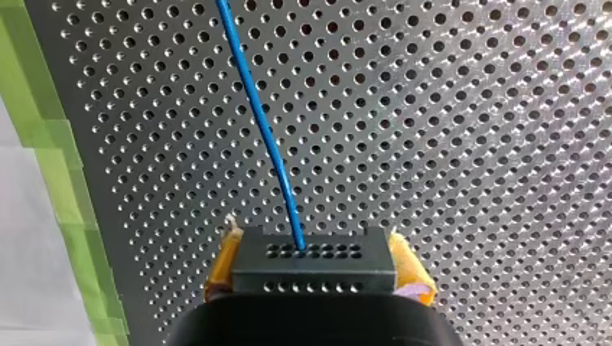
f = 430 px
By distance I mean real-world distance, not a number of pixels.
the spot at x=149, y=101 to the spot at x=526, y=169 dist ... 33cm
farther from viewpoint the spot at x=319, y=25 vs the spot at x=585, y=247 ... the spot at x=585, y=247
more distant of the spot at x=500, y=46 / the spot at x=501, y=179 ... the spot at x=501, y=179
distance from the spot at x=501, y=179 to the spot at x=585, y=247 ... 11cm
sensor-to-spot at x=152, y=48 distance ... 35cm
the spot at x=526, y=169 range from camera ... 38cm
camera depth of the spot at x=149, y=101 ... 37cm
